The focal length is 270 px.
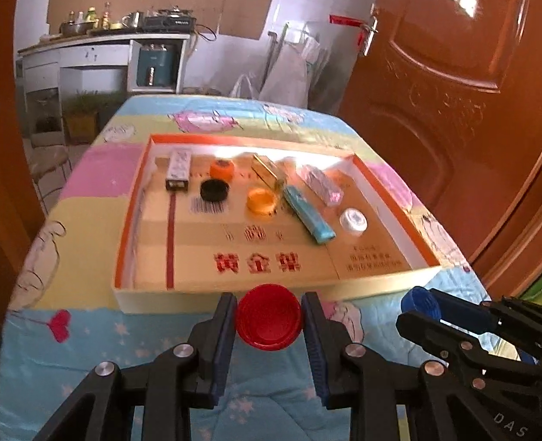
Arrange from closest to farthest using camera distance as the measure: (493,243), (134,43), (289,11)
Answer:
(493,243), (134,43), (289,11)

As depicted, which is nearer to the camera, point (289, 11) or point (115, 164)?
point (115, 164)

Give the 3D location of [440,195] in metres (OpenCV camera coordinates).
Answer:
(0.467, -0.073, 0.623)

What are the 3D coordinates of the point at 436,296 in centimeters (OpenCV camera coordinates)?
(11.3, 5.1, 15.0)

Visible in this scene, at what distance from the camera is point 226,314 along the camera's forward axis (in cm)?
10.1

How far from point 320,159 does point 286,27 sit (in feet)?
6.332

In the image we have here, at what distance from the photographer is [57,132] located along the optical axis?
52.41 inches

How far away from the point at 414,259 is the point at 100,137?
46.8 cm

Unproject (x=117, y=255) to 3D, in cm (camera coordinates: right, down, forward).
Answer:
(-10.6, 2.3, 16.0)

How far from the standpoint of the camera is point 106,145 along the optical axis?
0.321 m

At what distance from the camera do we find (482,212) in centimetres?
49.4

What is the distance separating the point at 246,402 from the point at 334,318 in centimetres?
9.9

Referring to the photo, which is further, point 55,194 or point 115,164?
point 55,194

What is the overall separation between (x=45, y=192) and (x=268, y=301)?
1526 mm

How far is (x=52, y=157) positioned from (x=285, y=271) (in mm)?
1205

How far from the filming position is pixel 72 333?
0.135 metres

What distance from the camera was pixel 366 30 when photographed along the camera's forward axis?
2.677ft

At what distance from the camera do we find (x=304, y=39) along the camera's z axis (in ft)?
4.004

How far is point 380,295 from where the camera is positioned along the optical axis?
0.230 meters

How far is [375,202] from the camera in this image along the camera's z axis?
34.2 cm

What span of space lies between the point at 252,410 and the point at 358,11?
96.85 inches

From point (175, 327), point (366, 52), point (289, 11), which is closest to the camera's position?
point (175, 327)
